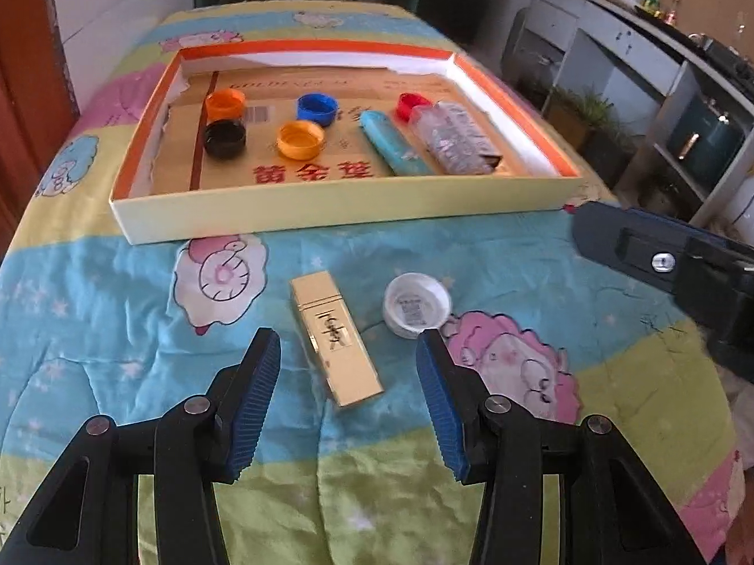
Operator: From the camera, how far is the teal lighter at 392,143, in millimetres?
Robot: 230 mm
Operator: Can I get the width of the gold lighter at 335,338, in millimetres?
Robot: 19 mm
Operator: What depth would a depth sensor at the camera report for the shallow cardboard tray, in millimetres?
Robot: 184 mm
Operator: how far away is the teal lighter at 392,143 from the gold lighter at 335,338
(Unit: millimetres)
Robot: 146 mm
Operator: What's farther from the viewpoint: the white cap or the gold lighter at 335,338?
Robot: The white cap
